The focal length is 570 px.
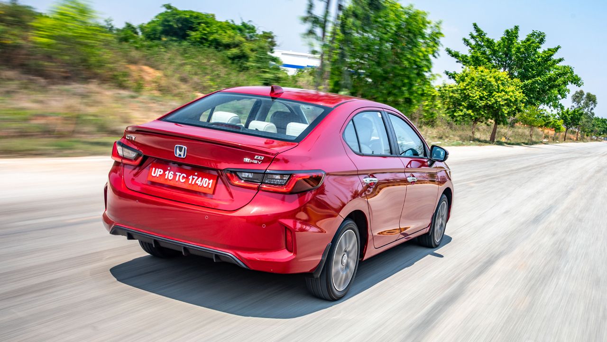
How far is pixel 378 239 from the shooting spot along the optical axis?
4.98 m

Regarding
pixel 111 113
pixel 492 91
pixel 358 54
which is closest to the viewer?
pixel 111 113

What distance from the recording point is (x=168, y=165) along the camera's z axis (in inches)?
156

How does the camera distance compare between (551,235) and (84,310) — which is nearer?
(84,310)

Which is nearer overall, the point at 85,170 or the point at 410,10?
the point at 85,170

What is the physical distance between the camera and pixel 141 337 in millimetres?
3424

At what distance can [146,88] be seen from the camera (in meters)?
20.2

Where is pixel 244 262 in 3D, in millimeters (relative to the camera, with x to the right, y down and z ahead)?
(-389, 606, 3775)

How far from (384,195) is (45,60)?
1222 cm

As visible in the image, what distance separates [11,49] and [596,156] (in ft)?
131

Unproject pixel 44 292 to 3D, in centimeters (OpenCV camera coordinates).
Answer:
(-181, 85, 398)

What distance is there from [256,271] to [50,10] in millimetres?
10711

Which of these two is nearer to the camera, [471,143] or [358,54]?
[358,54]

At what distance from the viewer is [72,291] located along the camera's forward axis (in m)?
4.04

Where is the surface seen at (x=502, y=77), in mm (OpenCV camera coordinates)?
(18242, -8588, 52156)

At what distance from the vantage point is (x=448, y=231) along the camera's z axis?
8.05 m

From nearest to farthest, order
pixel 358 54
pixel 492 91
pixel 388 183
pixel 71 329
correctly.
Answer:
pixel 71 329, pixel 388 183, pixel 358 54, pixel 492 91

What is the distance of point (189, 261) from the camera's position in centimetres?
504

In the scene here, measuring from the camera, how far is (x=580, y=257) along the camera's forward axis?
23.5 ft

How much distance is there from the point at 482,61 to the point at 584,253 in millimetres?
59773

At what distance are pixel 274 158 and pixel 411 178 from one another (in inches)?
89.7

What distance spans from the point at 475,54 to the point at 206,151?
64.7 meters

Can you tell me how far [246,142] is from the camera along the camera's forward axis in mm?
3885
